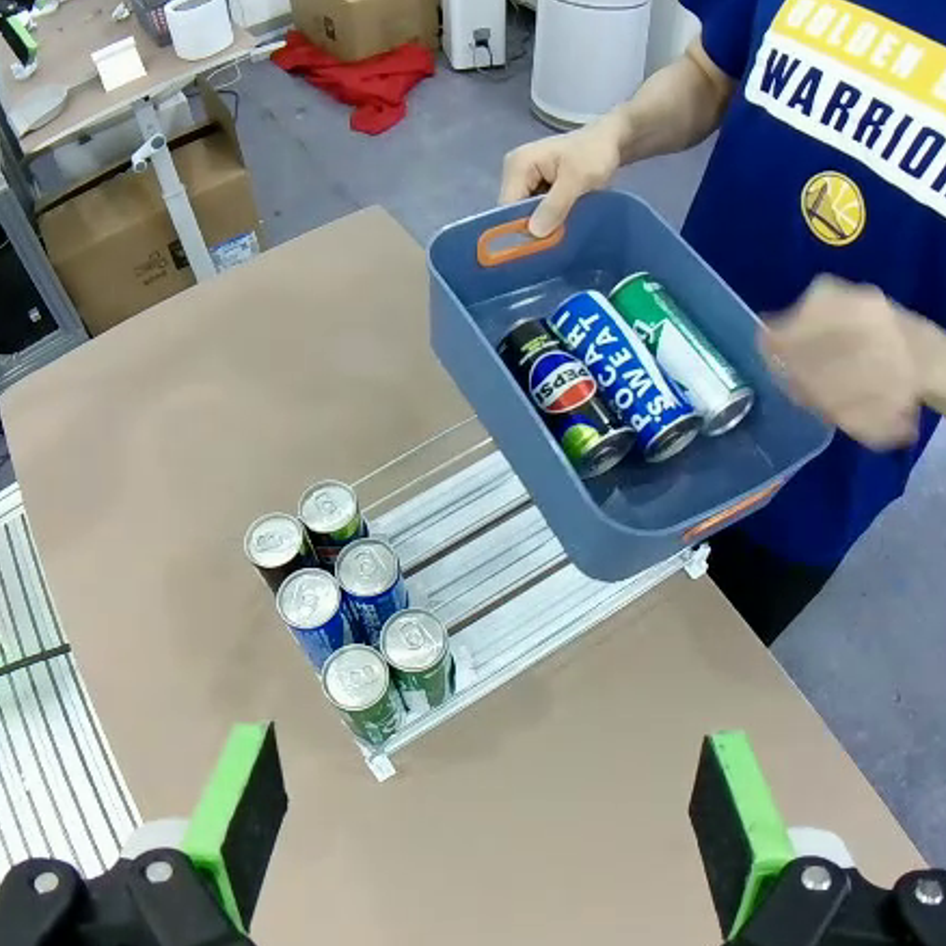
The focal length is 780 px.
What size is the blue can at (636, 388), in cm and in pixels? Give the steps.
Real size ≈ 13.8 cm
Edge pixels: (572, 296), (679, 450)
Apparent size = √((679 - 572)² + (450 - 296)²) = 188 px
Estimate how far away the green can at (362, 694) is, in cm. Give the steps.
Real size ≈ 4.6 cm
Edge pixels: (340, 712), (388, 675)
Apparent size = √((388 - 340)² + (712 - 675)²) = 61 px
Depth = focal length × real size / apparent size = 780 × 4.6 / 61 = 58.8 cm
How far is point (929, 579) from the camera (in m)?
1.715
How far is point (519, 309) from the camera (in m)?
0.608
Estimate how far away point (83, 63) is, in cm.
152.1
